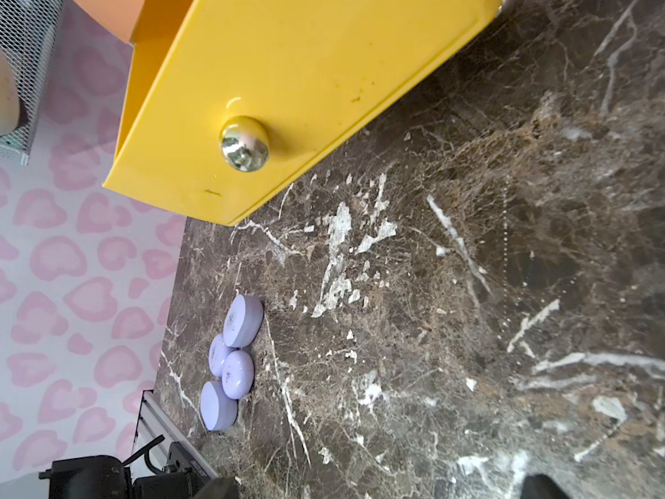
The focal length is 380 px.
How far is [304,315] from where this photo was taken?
36.9 centimetres

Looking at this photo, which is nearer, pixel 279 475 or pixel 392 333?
pixel 392 333

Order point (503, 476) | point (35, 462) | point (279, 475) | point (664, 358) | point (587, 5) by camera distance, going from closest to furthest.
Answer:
point (664, 358), point (503, 476), point (587, 5), point (279, 475), point (35, 462)

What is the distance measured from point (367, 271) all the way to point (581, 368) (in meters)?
0.171

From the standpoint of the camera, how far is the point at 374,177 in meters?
0.327

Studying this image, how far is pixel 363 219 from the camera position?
32.7cm

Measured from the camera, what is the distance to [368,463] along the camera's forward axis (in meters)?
0.264

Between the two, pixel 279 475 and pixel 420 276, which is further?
pixel 279 475

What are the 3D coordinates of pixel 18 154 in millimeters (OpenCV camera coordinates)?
(-410, -114, 559)

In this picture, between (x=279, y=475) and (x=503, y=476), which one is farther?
(x=279, y=475)

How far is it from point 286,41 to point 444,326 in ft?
0.568

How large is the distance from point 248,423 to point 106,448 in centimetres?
45.9

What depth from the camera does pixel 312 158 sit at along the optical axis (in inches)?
7.65

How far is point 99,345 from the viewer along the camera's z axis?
2.306 feet

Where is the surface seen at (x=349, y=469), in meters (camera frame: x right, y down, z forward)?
(0.014, 0.157, 0.277)

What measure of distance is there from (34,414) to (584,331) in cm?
79.9

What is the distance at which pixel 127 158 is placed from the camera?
21.4 centimetres

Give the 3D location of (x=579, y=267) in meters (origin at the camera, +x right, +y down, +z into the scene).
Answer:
(0.127, 0.008, 0.180)

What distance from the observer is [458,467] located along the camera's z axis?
20.7 cm

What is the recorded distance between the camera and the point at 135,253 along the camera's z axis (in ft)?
2.418

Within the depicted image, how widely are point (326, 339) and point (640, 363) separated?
0.233m

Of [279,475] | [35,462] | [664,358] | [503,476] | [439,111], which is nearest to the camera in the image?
[664,358]

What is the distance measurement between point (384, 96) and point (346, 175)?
8.10 inches
